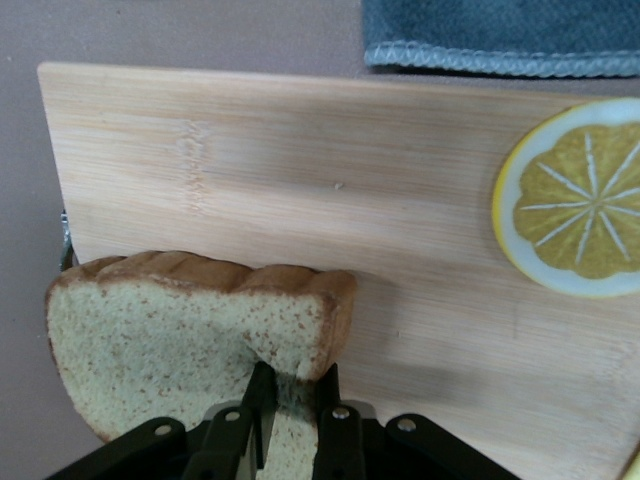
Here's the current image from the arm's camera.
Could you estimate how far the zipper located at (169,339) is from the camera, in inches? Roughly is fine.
Not in the image
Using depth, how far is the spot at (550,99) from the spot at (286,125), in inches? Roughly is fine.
3 inches
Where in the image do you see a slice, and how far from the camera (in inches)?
(190,340), 6 inches
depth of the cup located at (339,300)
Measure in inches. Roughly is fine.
Cup not found
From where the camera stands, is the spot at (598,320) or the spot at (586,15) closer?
The spot at (586,15)
